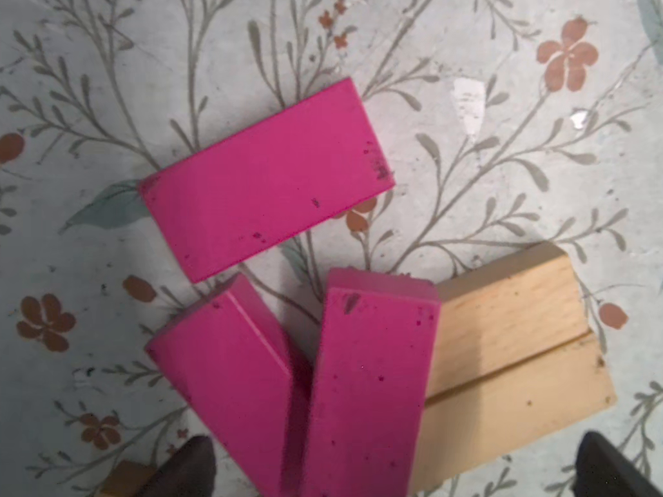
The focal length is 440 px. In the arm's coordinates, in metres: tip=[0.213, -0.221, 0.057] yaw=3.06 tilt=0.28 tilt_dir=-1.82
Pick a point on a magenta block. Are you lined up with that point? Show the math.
Magenta block: pixel (382, 311)
Going straight down, the gripper lands at: (390, 411)
Offset right in the picture ~ -0.001 m
Offset up in the picture ~ 0.025 m
Picture right, in the arm's axes = (cos(yaw), sin(yaw)) = (cos(3.06), sin(3.06)) = (-0.997, 0.082)
Picture up, in the arm's axes = (-sin(yaw), cos(yaw)) = (-0.082, -0.997)
Move = offset right * picture right + offset up * picture up = -0.001 * (-0.997, 0.082) + 0.025 * (-0.082, -0.997) = (-0.001, -0.025) m
Goal = tip + move = (0.213, -0.221) + (-0.001, -0.025) = (0.212, -0.246) m
Distance to move = sqrt((-0.001)**2 + (-0.025)**2) = 0.025 m
Lined up (within 0.02 m)? 0.025 >= 0.02, so no
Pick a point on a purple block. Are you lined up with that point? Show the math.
Purple block: pixel (292, 171)
Going straight down, the gripper lands at: (390, 411)
Offset right in the picture ~ -0.024 m
Offset up in the picture ~ 0.055 m
Picture right, in the arm's axes = (cos(yaw), sin(yaw)) = (cos(3.06), sin(3.06)) = (-0.997, 0.082)
Picture up, in the arm's axes = (-sin(yaw), cos(yaw)) = (-0.082, -0.997)
Move = offset right * picture right + offset up * picture up = -0.024 * (-0.997, 0.082) + 0.055 * (-0.082, -0.997) = (0.019, -0.057) m
Goal = tip + move = (0.213, -0.221) + (0.019, -0.057) = (0.232, -0.278) m
Distance to move = sqrt(0.019**2 + (-0.057)**2) = 0.060 m
Lined up (within 0.02 m)? 0.060 >= 0.02, so no
